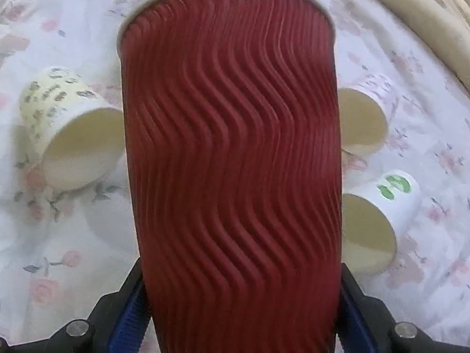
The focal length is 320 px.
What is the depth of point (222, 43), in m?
0.075
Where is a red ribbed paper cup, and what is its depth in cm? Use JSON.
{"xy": [234, 185], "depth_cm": 7.7}
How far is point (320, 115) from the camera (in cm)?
8.5
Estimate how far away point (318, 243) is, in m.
0.083
